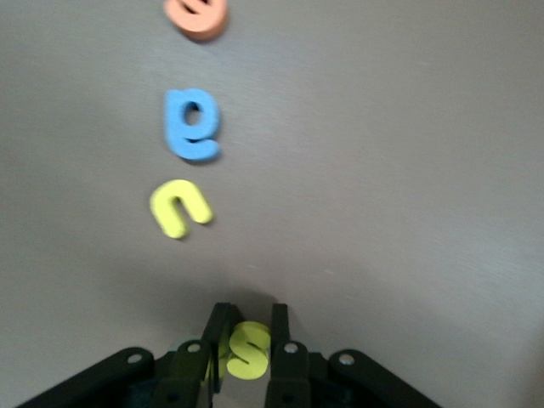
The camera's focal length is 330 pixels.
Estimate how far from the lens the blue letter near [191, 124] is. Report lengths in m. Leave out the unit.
0.160
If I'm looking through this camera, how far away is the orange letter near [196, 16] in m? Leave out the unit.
0.153
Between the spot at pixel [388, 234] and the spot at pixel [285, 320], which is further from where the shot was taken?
spot at pixel [388, 234]
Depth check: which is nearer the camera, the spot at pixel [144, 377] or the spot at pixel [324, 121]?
spot at pixel [144, 377]
